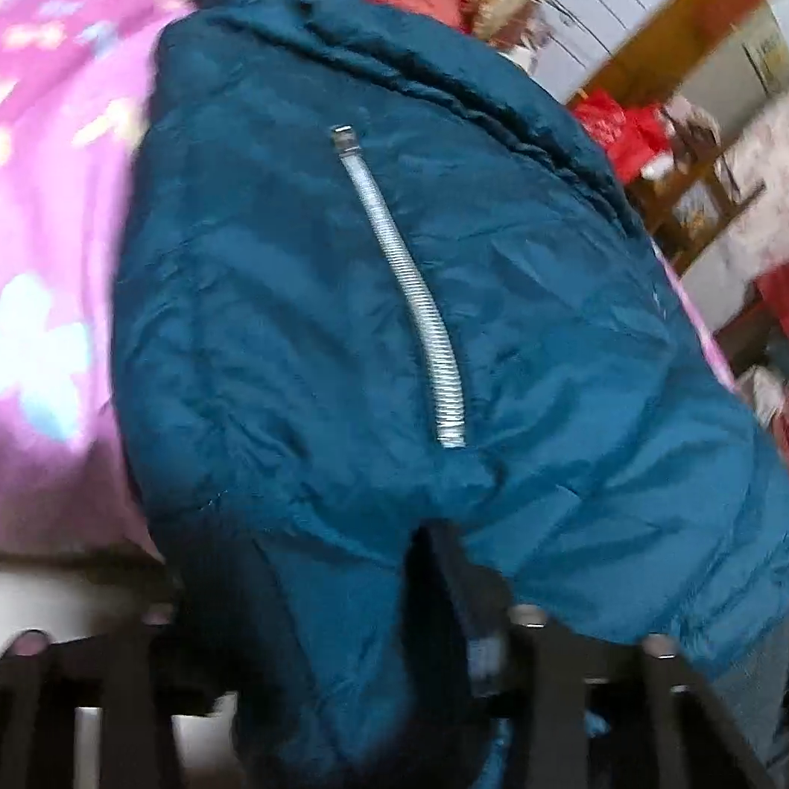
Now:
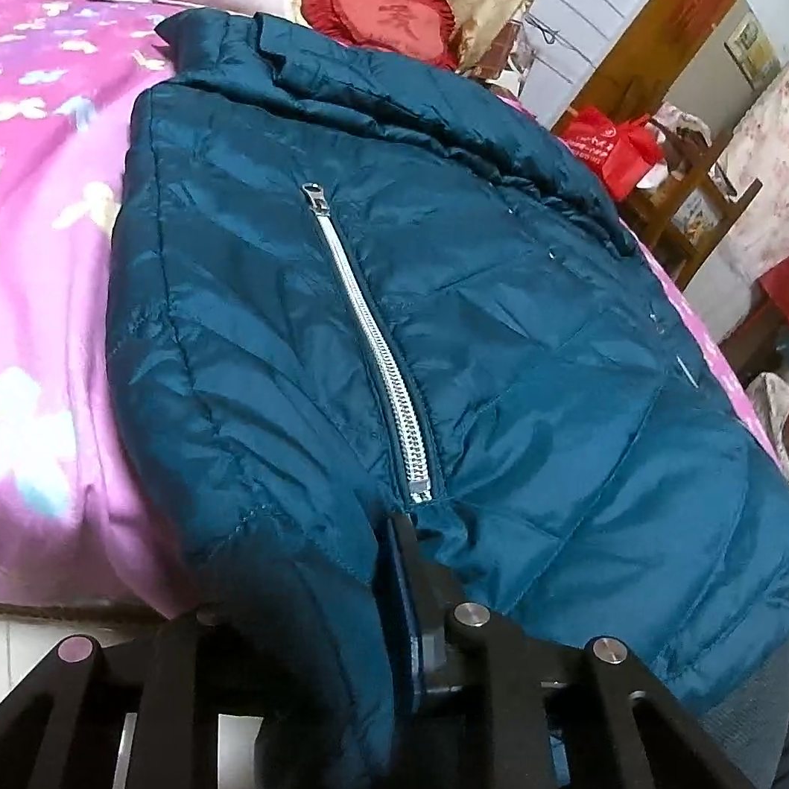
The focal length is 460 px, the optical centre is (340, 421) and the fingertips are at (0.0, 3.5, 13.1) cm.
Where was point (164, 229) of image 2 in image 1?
[197, 147]
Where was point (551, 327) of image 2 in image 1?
[575, 289]
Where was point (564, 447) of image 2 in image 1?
[589, 405]
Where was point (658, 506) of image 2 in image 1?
[673, 473]
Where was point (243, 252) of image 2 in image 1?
[277, 179]
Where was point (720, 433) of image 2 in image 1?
[731, 411]
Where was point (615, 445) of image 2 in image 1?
[634, 409]
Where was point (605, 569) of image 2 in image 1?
[621, 529]
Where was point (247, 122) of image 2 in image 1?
[276, 61]
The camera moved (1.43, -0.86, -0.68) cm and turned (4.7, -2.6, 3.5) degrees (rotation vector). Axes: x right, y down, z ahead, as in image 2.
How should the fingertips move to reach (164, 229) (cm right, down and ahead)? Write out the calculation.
In image 1: (197, 147)
Lens distortion: too large to triangulate
Depth ≈ 13.5 cm
Right of the camera ≈ -5.8 cm
Down from the camera ≈ -6.4 cm
Offset = (right, down, depth) − fingertips = (-5.8, -6.4, 13.5) − (0.0, 3.5, 13.1) = (-5.8, -9.9, 0.4) cm
Is that point where the fingertips would close? no
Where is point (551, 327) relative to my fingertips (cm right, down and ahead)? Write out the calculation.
In image 1: (575, 289)
Lens distortion: too large to triangulate
Depth ≈ 18.3 cm
Right of the camera ≈ 9.2 cm
Down from the camera ≈ -4.1 cm
Offset = (right, down, depth) − fingertips = (9.2, -4.1, 18.3) − (0.0, 3.5, 13.1) = (9.2, -7.6, 5.2) cm
Is that point where the fingertips would close? no
